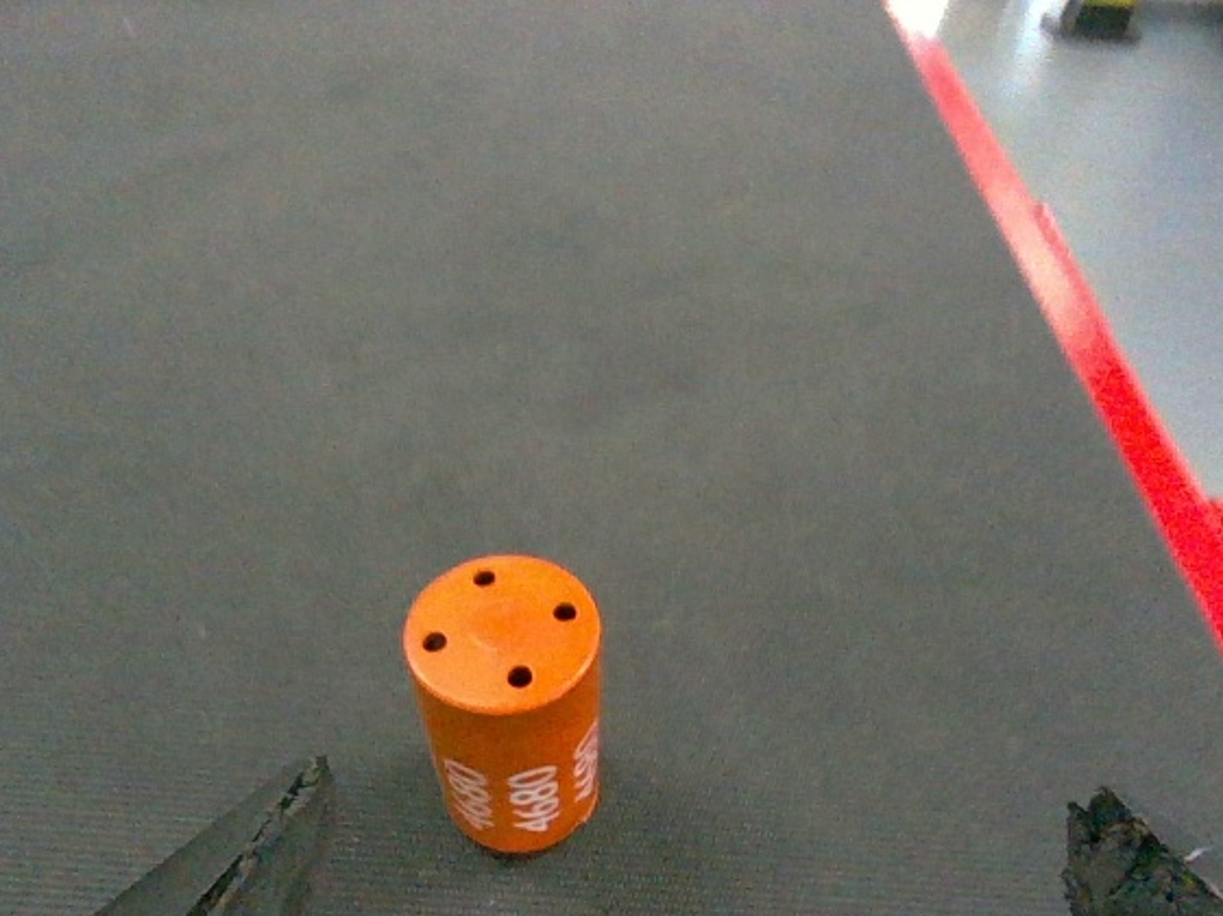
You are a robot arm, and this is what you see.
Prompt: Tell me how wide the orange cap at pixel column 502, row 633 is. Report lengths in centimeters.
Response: 4.0 cm.

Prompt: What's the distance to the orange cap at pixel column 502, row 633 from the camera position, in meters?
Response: 0.195 m.

